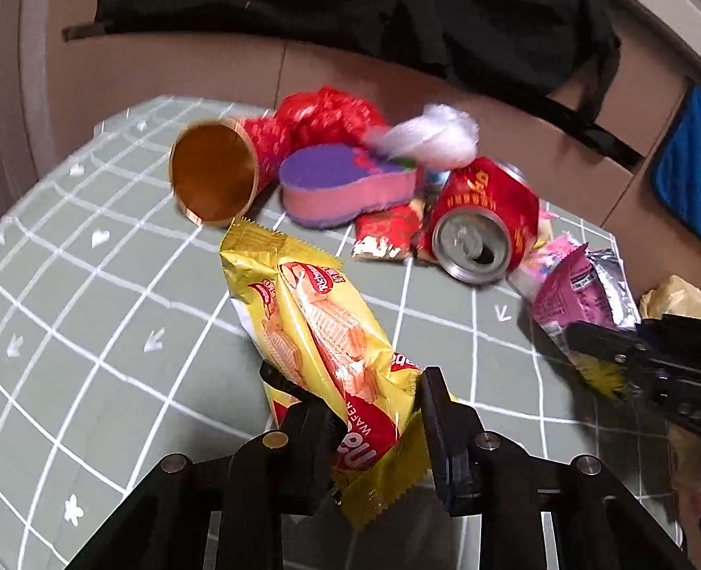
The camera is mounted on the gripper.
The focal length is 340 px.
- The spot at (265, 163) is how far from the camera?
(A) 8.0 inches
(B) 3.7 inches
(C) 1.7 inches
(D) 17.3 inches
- (A)
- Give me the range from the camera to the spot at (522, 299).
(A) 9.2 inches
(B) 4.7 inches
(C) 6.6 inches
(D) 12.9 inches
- (A)
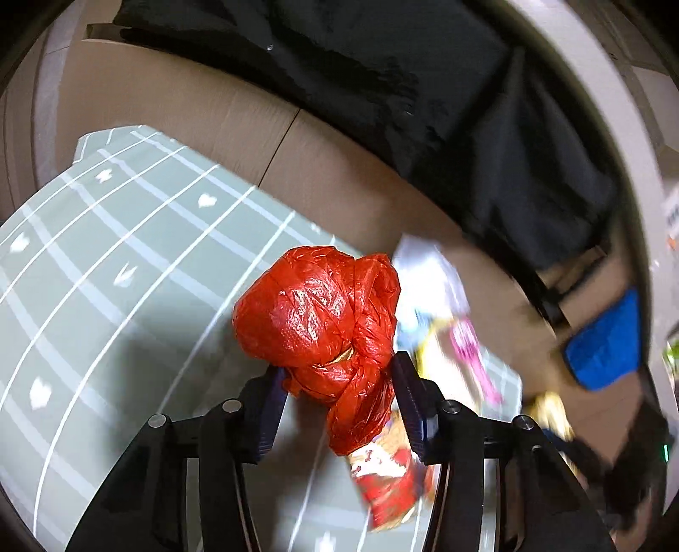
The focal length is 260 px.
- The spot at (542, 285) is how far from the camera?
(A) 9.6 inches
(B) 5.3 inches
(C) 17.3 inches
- (A)
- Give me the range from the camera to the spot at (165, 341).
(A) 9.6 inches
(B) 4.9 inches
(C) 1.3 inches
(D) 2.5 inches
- (B)
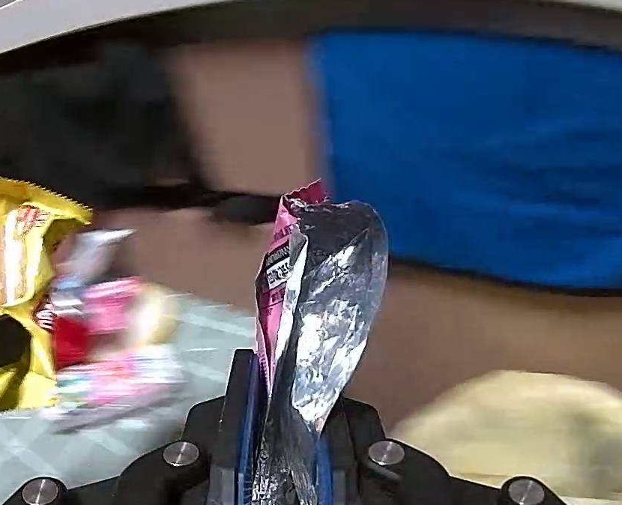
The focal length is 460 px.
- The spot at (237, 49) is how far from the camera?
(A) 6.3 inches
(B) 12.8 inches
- (B)
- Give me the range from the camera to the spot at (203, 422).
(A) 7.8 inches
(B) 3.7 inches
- (B)
